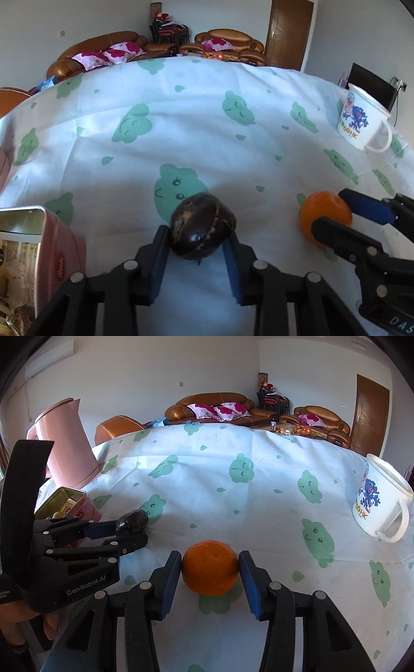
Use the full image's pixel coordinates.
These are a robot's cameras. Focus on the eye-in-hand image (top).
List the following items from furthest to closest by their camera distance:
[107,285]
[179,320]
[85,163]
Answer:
[85,163]
[179,320]
[107,285]

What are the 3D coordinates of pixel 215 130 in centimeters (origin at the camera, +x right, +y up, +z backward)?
(1.0, 4.5, -21.5)

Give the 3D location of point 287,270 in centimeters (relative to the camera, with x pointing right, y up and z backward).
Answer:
(6.0, -7.2, -10.7)

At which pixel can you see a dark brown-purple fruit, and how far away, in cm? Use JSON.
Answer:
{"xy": [203, 228], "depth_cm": 9.4}

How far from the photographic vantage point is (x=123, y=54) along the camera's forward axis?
192.9cm

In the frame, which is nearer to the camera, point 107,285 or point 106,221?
point 107,285

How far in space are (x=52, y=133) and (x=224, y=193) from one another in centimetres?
24.1

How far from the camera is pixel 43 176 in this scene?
0.464 ft

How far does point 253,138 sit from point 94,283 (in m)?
0.208

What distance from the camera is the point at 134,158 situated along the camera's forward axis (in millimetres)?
173

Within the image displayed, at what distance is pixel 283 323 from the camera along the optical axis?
0.040m

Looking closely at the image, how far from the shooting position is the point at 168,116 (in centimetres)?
22.4

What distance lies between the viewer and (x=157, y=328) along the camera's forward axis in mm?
75

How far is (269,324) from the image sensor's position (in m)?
0.041

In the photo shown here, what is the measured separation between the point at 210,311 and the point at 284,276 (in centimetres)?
5.3

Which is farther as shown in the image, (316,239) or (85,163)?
(85,163)

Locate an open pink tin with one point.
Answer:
(3,267)

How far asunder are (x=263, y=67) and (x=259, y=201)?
10.37 inches

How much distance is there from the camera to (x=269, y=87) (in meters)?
0.272
